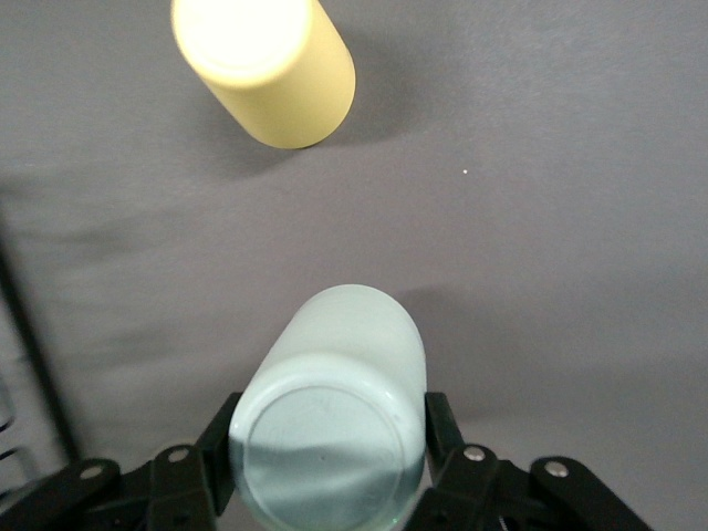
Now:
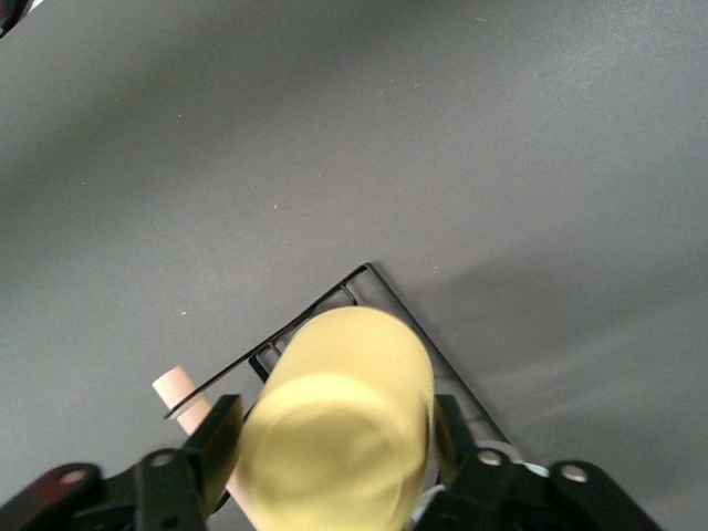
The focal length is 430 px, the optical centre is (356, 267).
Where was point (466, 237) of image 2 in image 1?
[75, 138]
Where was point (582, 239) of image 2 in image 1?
[197, 180]
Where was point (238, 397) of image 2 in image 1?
on the gripper
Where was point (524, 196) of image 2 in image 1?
[149, 110]
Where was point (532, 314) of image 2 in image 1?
[125, 251]
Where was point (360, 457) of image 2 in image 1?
moved
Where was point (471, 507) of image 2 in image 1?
on the gripper
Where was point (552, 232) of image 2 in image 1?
[168, 162]
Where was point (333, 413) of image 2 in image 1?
moved
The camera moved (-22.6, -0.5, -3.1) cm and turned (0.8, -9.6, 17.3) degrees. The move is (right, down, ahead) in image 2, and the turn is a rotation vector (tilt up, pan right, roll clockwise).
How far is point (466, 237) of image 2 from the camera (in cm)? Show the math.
Match in image 1: (75, 138)
Lens distortion: small
Without the rotation = (75, 138) rotated by (-0.8, 9.6, -17.3) degrees = (147, 227)
Shift in x = 147 - 466 = -319 px
Pixels from centre = 147 - 356 = -209 px
Depth = (focal length * move right - pixels from centre * move ahead) / shift = (430 * (-22.6) - (-209) * (-3.1)) / (-319) = (-9718 - 647.9) / (-319) = -10365.9 / (-319) = 32.5 cm
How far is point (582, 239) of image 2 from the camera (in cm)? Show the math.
Match in image 1: (197, 180)
Lens distortion: small
Without the rotation = (197, 180) rotated by (-0.8, 9.6, -17.3) degrees = (258, 228)
Shift in x = 258 - 582 = -324 px
Pixels from centre = 258 - 356 = -98 px
Depth = (focal length * move right - pixels from centre * move ahead) / shift = (430 * (-22.6) - (-98) * (-3.1)) / (-324) = (-9718 - 303.8) / (-324) = -10021.8 / (-324) = 30.9 cm
